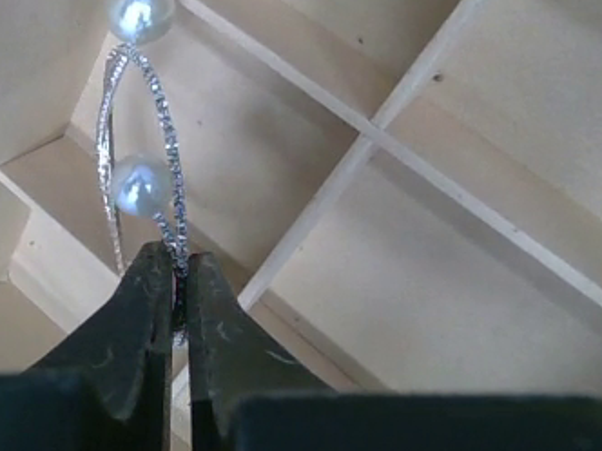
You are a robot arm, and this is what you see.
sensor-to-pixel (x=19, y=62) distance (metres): 0.165
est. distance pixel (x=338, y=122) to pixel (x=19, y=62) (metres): 0.081
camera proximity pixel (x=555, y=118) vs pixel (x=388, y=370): pixel (x=555, y=118)
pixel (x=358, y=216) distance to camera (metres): 0.188
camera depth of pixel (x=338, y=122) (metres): 0.179
